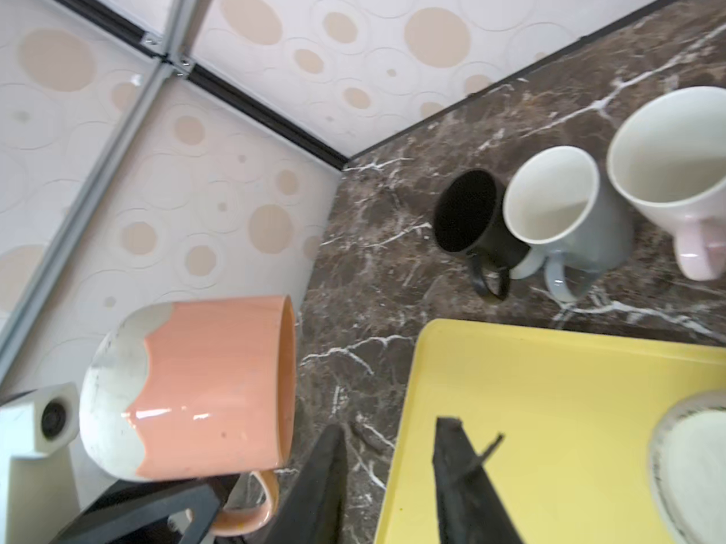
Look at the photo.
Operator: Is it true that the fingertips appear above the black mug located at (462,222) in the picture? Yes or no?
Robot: no
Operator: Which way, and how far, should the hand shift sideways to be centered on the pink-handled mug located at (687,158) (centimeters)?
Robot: right 22.5 cm
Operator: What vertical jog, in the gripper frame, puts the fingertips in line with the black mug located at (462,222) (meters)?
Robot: down 0.108 m
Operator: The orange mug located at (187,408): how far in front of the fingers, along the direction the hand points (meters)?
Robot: about 0.064 m
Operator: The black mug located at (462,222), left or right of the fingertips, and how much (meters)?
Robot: right 0.084 m
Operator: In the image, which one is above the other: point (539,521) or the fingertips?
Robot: the fingertips
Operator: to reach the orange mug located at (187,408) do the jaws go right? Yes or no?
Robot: no
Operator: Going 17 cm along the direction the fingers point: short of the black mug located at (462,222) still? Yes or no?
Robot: yes
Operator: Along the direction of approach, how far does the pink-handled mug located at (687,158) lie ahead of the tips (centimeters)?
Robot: about 21.3 cm
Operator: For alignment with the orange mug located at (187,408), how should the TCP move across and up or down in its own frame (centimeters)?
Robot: left 9.5 cm, down 6.9 cm
